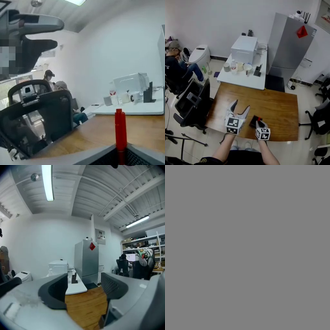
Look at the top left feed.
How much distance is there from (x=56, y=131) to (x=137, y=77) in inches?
31.10

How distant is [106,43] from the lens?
180.8 cm

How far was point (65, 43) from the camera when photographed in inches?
126.42

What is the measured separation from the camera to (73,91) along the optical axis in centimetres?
320.1

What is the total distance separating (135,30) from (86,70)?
60.72 inches

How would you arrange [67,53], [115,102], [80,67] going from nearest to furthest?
1. [115,102]
2. [80,67]
3. [67,53]

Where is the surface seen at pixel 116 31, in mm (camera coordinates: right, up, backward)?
(591, 1075, -1575)

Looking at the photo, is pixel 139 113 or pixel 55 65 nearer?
pixel 139 113

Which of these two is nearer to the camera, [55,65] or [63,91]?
[63,91]

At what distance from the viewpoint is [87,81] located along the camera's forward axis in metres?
2.462

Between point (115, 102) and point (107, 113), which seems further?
point (115, 102)

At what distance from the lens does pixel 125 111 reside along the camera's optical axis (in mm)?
464

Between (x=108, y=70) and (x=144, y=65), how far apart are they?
792 millimetres

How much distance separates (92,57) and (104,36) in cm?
57.0

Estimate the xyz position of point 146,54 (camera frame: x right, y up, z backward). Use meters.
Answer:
(0.998, 0.547, -1.153)

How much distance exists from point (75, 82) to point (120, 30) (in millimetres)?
2027

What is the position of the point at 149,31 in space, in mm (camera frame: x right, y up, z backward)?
(982, 963, -1080)

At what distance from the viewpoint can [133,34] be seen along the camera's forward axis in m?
1.308

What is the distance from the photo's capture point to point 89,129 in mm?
442

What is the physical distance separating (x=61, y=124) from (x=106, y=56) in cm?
167.3

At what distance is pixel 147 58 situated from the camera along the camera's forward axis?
1.149m

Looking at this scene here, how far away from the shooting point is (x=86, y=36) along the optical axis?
230.3 cm

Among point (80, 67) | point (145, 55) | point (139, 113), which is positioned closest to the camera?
point (139, 113)
